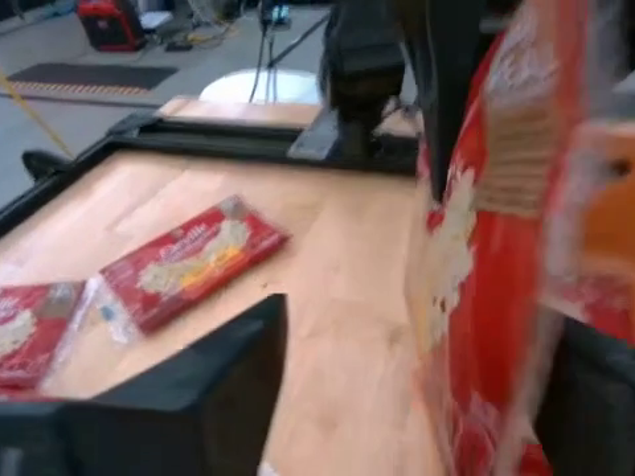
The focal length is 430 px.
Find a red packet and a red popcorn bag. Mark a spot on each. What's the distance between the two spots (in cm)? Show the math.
Red packet: at (164, 277), depth ≈ 39.4 cm
Red popcorn bag: at (0, 328), depth ≈ 36.3 cm
Gap across the image ≈ 13.5 cm
Depth gap = 39.4 - 36.3 = 3.1 cm
Total distance = √(gap across the image² + depth gap²) = √(13.5² + 3.1²) = 13.9 cm
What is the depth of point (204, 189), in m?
0.522
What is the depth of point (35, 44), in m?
4.161
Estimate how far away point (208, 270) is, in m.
0.394
